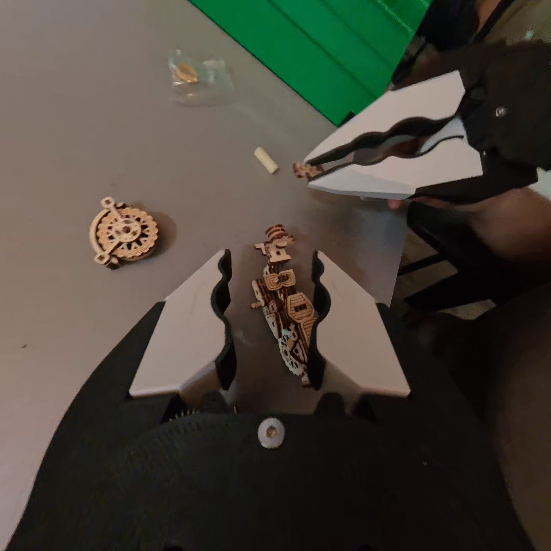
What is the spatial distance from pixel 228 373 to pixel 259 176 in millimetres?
193

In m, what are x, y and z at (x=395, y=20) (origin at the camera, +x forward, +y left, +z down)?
(0.187, -0.097, -0.206)

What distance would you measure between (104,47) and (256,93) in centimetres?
13.5

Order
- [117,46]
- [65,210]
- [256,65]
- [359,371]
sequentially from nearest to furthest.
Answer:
[359,371] → [65,210] → [117,46] → [256,65]

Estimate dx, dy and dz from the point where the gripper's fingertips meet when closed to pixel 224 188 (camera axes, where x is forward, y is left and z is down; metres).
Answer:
(0.048, 0.044, -0.061)

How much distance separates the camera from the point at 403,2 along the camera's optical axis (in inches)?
11.84

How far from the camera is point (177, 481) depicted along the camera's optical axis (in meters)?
0.043

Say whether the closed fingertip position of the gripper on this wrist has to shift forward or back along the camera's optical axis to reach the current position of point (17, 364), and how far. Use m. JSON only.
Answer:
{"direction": "back", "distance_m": 0.029}

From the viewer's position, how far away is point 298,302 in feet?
0.495

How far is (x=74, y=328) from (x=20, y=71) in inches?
7.50

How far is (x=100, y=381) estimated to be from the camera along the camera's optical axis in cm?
6.4

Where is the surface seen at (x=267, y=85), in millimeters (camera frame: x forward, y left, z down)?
(258, 8, -212)

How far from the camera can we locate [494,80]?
0.134 metres

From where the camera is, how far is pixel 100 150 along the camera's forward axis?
0.171 metres

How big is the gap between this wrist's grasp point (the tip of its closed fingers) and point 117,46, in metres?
0.234

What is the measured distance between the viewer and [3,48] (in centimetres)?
16.5

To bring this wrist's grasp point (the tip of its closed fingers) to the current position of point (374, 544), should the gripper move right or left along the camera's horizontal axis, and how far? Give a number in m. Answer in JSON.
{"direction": "right", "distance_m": 0.016}

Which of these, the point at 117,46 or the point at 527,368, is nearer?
the point at 527,368

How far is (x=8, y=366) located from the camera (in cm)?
12.2

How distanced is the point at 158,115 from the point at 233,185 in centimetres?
8.4

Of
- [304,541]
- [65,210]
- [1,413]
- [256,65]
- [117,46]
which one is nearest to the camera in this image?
[304,541]

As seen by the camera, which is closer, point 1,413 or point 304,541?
point 304,541

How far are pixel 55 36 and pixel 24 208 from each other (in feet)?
0.498

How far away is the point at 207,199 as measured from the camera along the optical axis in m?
0.192

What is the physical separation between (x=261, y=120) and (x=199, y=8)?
0.474ft

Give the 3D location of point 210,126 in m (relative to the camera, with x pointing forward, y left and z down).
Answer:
(0.213, 0.060, -0.138)
